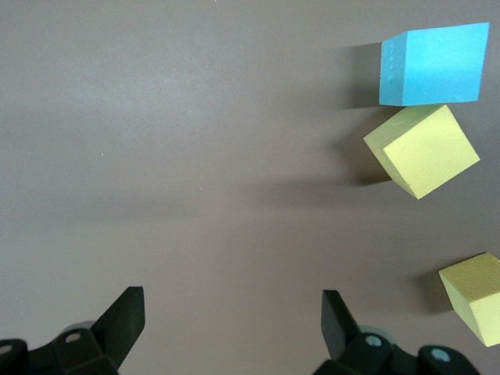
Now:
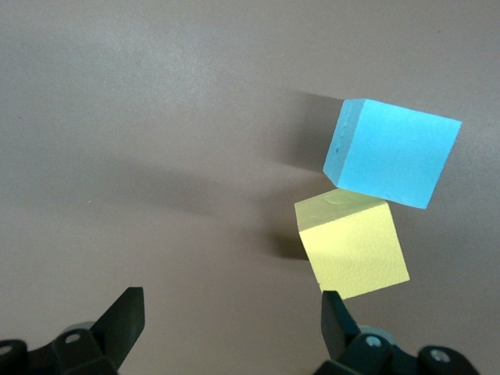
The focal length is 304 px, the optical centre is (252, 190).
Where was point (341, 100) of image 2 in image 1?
[379, 43]
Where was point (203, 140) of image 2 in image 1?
[278, 111]
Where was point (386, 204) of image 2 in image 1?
[445, 105]
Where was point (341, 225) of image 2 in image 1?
[413, 133]
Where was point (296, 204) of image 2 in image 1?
[365, 137]
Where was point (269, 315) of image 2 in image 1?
[366, 236]
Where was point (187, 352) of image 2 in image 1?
[306, 288]
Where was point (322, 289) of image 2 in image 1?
[412, 188]
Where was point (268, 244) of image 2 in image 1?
[350, 178]
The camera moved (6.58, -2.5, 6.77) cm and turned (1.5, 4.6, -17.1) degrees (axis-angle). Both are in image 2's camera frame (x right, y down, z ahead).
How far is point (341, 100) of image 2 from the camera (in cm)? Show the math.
Same point in image 1: (379, 43)
Lens distortion: small
Corrected for the turn = (379, 43) rotated by (-1.5, -4.6, 17.1) degrees = (385, 96)
Shift in x = 385 − 341 = 44 px
Pixels from centre = 385 − 252 = 133 px
Depth = (focal length × move right − pixels from centre × move ahead) ÷ shift = (304 × 6.58 − 133 × 6.77) ÷ 44 = (2000.32 − 900.41) ÷ 44 = 1099.91 ÷ 44 = 25.0 cm
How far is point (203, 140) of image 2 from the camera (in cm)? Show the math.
Same point in image 1: (278, 111)
Lens distortion: small
Corrected for the turn = (278, 111) rotated by (-1.5, -4.6, 17.1) degrees = (274, 127)
Shift in x = 274 − 203 = 71 px
Pixels from centre = 274 − 252 = 22 px
Depth = (focal length × move right − pixels from centre × move ahead) ÷ shift = (304 × 6.58 − 22 × 6.77) ÷ 71 = (2000.32 − 148.94) ÷ 71 = 1851.38 ÷ 71 = 26.1 cm
